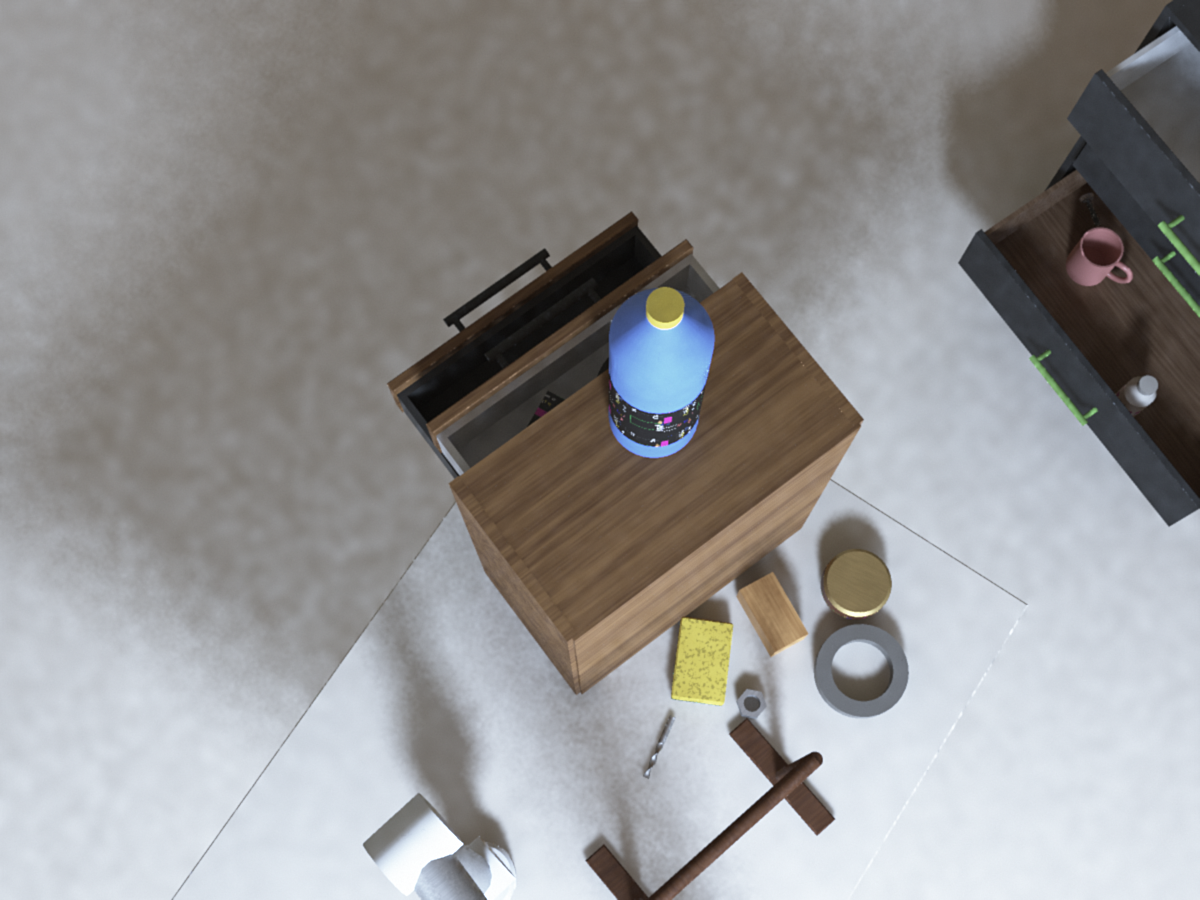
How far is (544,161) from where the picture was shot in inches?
116.24

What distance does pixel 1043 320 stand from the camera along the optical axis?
2559 millimetres

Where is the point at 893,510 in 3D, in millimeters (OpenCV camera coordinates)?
(516, 106, 2782)

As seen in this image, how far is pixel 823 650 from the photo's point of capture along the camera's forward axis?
194.9cm

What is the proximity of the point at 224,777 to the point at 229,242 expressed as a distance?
966 millimetres

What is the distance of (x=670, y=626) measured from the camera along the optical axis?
1969 millimetres

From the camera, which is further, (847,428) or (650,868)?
(650,868)

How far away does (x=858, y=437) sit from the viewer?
2816 mm

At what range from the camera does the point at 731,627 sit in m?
1.957

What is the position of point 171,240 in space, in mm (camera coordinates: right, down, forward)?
(-789, -386, 2914)

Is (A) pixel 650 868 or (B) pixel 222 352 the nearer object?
(A) pixel 650 868

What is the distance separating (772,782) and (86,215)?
1.747 meters

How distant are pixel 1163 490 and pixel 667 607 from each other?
3.732 feet

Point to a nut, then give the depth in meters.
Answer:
[758,697], 1.942 meters

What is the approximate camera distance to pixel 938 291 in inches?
113.59

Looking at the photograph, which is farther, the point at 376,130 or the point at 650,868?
the point at 376,130

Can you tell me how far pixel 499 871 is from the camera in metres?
1.765

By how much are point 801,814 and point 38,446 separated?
1599mm
